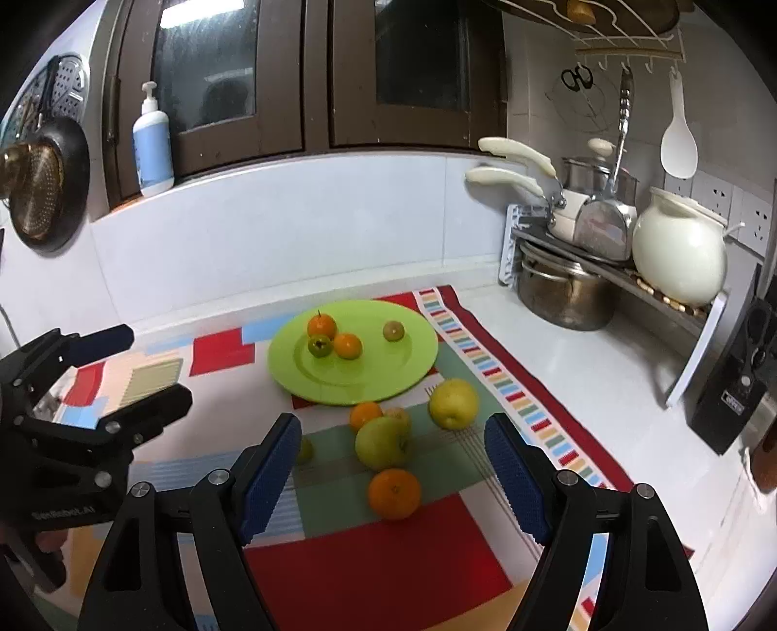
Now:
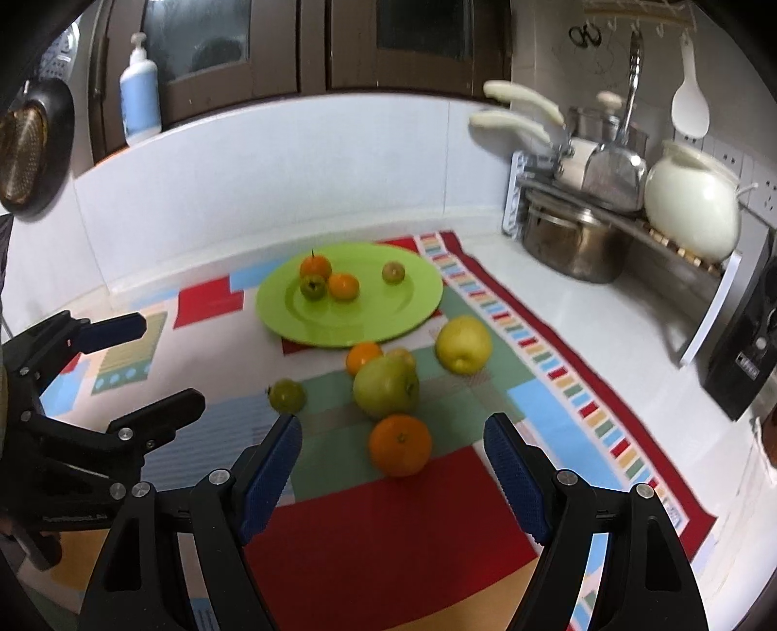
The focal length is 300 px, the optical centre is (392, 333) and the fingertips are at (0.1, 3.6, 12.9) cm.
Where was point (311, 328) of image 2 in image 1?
[318, 386]
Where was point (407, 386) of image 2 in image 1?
[401, 443]
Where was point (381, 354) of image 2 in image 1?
[380, 413]
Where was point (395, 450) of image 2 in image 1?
[389, 498]
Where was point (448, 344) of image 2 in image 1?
[440, 403]
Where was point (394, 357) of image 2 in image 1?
[391, 417]
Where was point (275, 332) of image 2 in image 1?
[285, 388]
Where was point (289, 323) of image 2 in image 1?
[298, 380]
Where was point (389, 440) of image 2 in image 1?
[385, 490]
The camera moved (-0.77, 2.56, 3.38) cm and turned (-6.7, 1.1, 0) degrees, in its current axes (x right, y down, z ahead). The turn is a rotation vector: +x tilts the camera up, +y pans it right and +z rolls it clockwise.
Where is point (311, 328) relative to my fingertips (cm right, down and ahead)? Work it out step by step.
Same point in image 1: (318, 386)
Lens distortion: too large to triangulate
Depth ≈ 29.8 cm
Right of the camera ≈ -8.3 cm
Down from the camera ≈ -0.5 cm
Offset = (right, down, depth) - fingertips = (-8.3, -0.5, 29.8) - (0.1, 3.6, 12.9) = (-8.4, -4.1, 16.9) cm
Is that point where the fingertips would close? no
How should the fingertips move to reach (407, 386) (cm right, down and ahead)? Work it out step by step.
Same point in image 1: (401, 443)
Lens distortion: too large to triangulate
Depth ≈ 20.9 cm
Right of the camera = (x - centre x) * depth / focal length = (407 - 392) * 20.9 / 300 = 1.0 cm
Down from the camera = (y - centre y) * depth / focal length = (386 - 333) * 20.9 / 300 = 3.7 cm
Offset = (right, down, depth) - fingertips = (1.0, 3.7, 20.9) - (0.1, 3.6, 12.9) = (0.9, 0.1, 8.0) cm
Is that point where the fingertips would close? no
